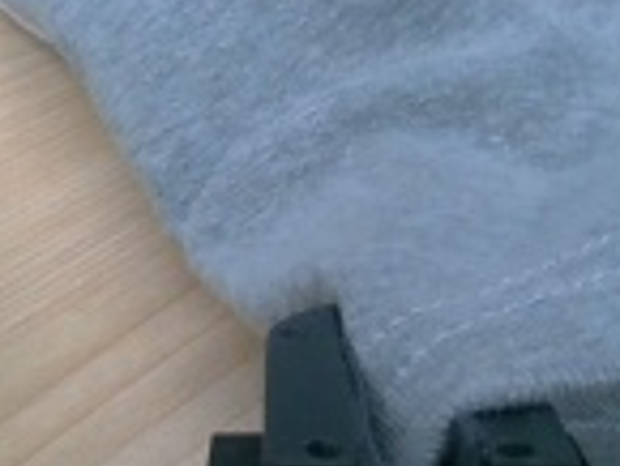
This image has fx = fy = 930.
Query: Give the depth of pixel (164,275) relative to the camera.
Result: 19.8 cm.
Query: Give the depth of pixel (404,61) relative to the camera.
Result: 17.5 cm.
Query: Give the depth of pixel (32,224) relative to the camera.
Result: 21.0 cm.
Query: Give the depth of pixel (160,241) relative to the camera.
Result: 20.4 cm.
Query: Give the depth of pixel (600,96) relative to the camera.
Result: 17.1 cm.
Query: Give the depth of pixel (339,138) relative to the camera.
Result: 16.5 cm.
